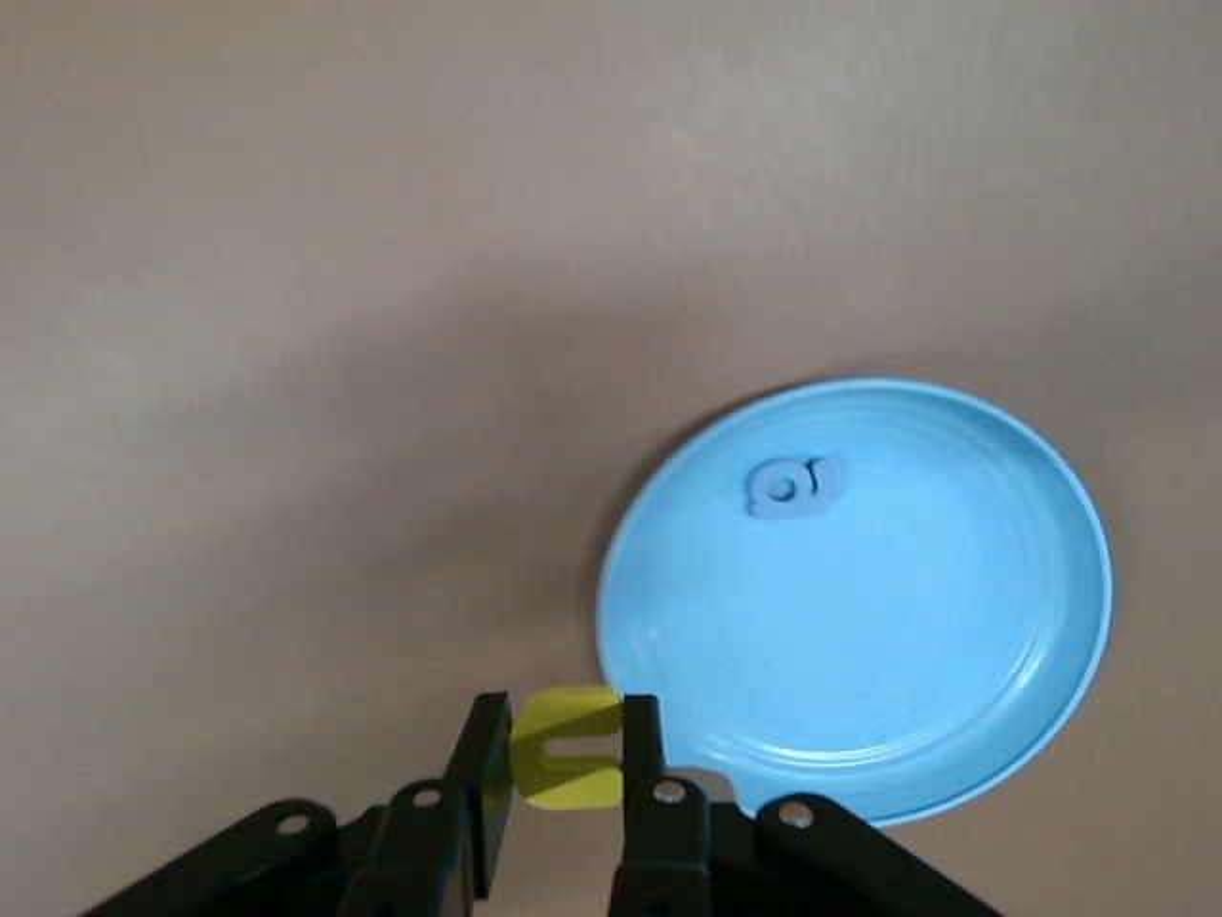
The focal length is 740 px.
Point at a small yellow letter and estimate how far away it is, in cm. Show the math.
Location: (569, 751)
Edges: (566, 688), (566, 809)
Span in pixels = 809 − 688 = 121 px
True span ≈ 2.4 cm
Distance from the camera = focal length × true span ÷ span in pixels = 740 × 2.4 ÷ 121 = 14.7 cm
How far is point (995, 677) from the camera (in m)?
0.313
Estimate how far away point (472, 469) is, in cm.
30.5
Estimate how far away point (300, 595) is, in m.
0.326
